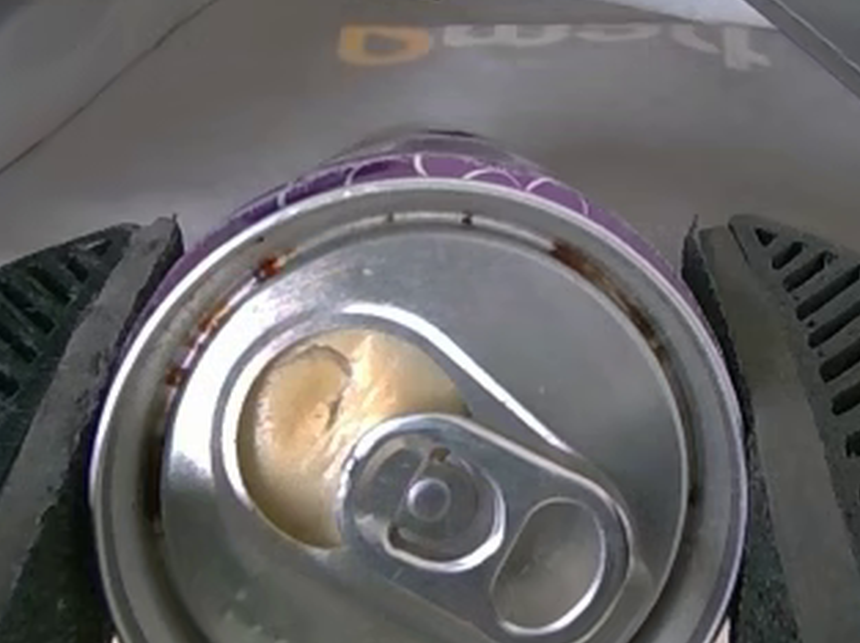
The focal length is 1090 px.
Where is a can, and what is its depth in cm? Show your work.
Position in the image: (416, 482)
Edge pixels: (121, 636), (713, 339)
Size in the image = √((713 − 121)² + (636 − 339)²) = 662 px
True size ≈ 5.5 cm
Distance = focal length × true size / size in the image = 1090 × 5.5 / 662 = 9.1 cm
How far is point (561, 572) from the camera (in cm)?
9.0
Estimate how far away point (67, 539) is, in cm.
8.2
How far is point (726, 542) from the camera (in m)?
0.093
